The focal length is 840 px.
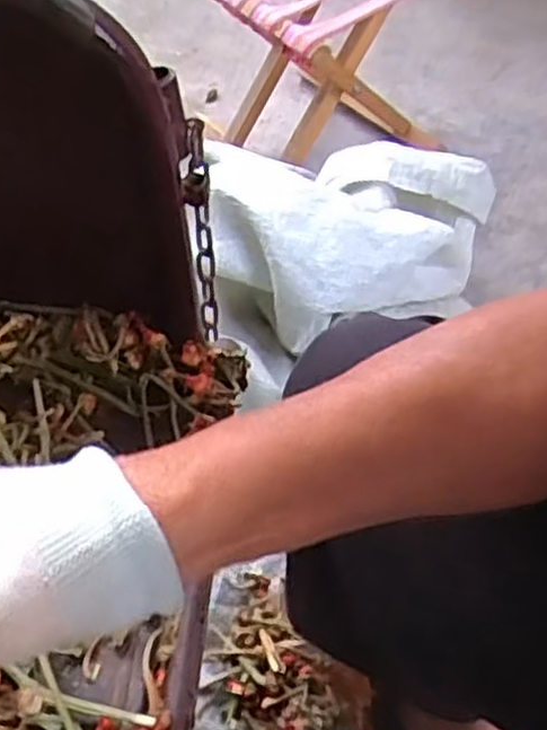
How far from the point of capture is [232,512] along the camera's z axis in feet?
0.927

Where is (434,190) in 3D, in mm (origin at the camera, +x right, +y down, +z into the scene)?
(176, -191, 906)

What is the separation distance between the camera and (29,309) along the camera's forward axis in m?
0.476

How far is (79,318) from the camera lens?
1.541ft

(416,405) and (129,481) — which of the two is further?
(416,405)

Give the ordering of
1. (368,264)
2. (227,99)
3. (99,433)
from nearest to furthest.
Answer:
(99,433) < (368,264) < (227,99)

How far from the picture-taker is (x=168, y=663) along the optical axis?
0.374 metres

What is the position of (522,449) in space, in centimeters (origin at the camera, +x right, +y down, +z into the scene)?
(9.7, 3.3, 33.4)

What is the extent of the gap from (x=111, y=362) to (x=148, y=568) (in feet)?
0.662

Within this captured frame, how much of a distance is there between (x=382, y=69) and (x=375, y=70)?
0.046ft

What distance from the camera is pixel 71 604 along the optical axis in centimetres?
25.2

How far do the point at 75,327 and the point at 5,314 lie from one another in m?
0.044

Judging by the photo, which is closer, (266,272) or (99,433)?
(99,433)

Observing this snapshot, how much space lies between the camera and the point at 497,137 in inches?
50.09

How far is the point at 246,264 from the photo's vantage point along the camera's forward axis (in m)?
0.766

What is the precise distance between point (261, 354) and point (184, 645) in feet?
1.431

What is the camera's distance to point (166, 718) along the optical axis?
0.355 m

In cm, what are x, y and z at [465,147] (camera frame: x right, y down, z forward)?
(29.2, -33.1, 126.1)

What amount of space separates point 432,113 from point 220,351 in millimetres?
978

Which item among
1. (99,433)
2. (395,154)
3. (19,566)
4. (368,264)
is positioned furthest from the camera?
(395,154)

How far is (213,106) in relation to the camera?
132.4 cm

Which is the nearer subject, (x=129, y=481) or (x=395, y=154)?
(x=129, y=481)

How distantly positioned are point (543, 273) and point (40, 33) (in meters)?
0.881
